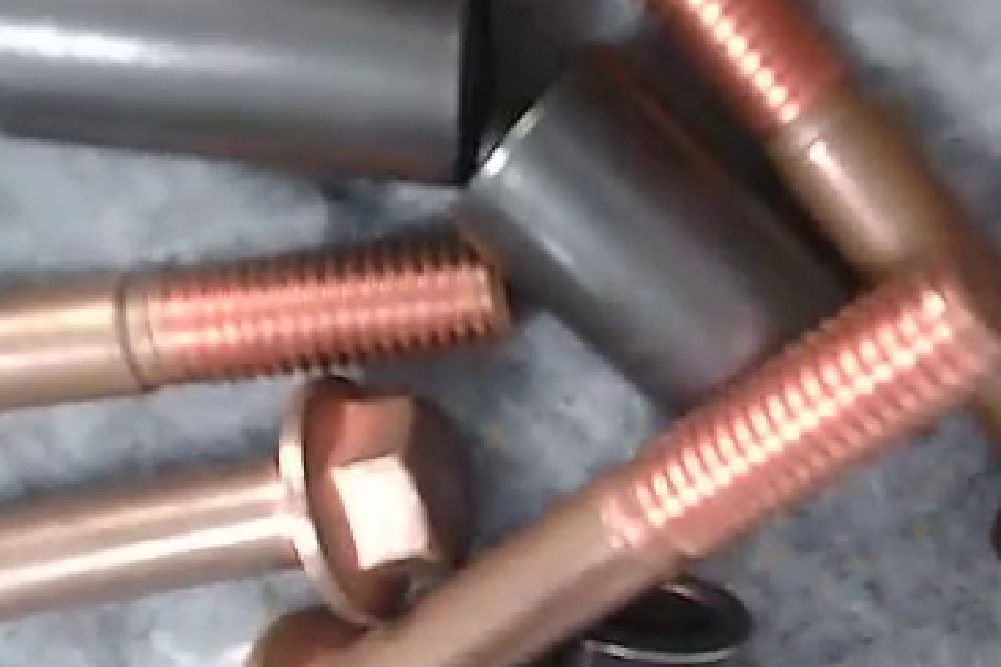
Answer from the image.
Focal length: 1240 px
(1) If a pointer landed on the long bolt at <898, 200> when it was meant for the slanting bolt at <706, 457>, which direction would correct it, left or right?
A. left
B. right
Solution: A.
(2) If y grows downward from the top of the photo, does the long bolt at <898, 200> have a bigger y than the slanting bolt at <706, 457>?
A. no
B. yes
Solution: A.
(3) In a mirror-image copy of this picture, where would the hex-headed bolt at <381, 501> be relative to the slanting bolt at <706, 457>: right or left?
A. left
B. right
Solution: B.
(4) To put the long bolt at <898, 200> dead centre, is aiming the camera a bit more to the left the correct fix?
A. yes
B. no
Solution: B.
